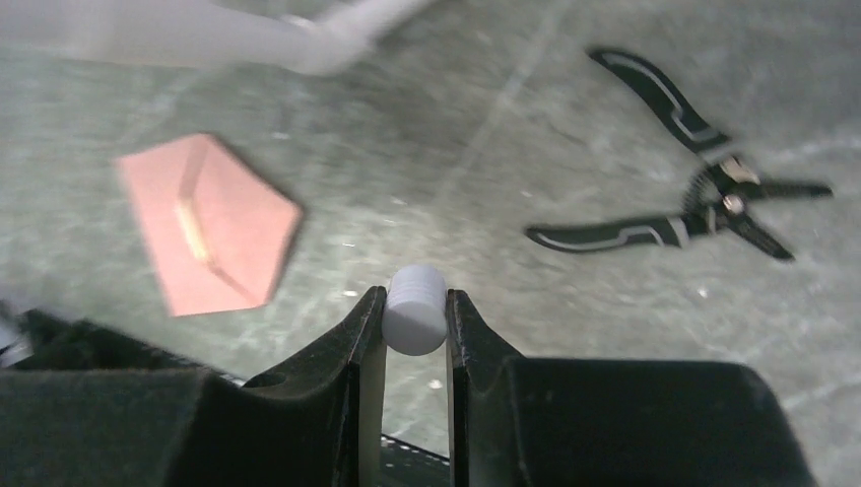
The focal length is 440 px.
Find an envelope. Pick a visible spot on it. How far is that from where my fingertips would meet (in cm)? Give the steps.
Where the fingertips would meet: at (421, 297), depth ≈ 14.9 cm
Envelope: at (216, 220), depth ≈ 39.9 cm
Ahead = object depth - fingertip depth = 39.9 - 14.9 = 25.0 cm
Right of the fingertips ≈ -19.6 cm
Down from the fingertips ≈ -3.8 cm
Total distance = sqrt(ahead^2 + right^2 + down^2) = sqrt(25.0^2 + (-19.6)^2 + (-3.8)^2) = 32.0 cm
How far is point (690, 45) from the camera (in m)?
0.257
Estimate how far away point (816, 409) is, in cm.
29.2
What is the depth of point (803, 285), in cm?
27.5
